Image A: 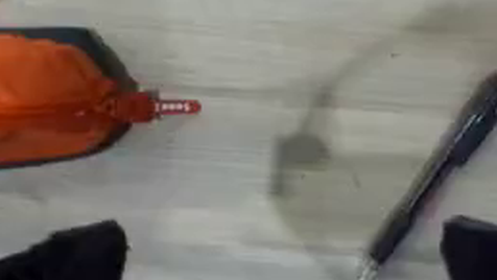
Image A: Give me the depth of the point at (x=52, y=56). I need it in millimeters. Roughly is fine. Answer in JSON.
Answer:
{"estimate_mm": 388}
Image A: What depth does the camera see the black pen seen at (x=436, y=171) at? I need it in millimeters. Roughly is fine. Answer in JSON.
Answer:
{"estimate_mm": 400}
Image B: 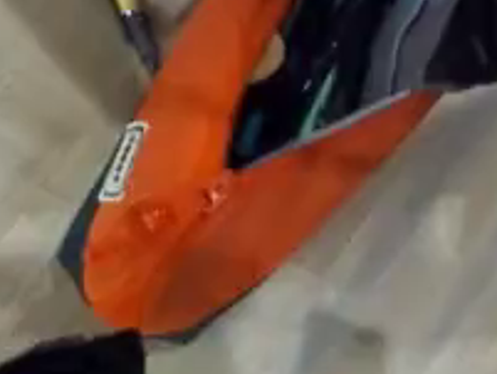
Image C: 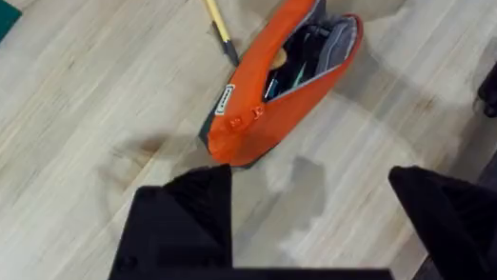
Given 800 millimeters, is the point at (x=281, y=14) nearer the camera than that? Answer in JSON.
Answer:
{"estimate": true}
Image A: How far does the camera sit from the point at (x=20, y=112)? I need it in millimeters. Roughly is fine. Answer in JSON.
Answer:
{"estimate_mm": 371}
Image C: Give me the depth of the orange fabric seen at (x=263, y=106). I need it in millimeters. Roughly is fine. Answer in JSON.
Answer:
{"estimate_mm": 343}
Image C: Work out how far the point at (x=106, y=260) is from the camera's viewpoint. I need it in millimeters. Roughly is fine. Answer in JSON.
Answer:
{"estimate_mm": 400}
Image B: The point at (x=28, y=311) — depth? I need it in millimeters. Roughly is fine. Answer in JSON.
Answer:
{"estimate_mm": 416}
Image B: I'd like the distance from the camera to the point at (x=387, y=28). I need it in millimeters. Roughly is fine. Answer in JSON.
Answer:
{"estimate_mm": 433}
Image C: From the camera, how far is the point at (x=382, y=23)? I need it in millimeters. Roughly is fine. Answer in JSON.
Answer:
{"estimate_mm": 480}
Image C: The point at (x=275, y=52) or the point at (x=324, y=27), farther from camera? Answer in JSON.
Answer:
{"estimate": "point at (x=324, y=27)"}
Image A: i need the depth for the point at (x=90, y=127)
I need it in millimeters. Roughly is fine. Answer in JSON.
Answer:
{"estimate_mm": 401}
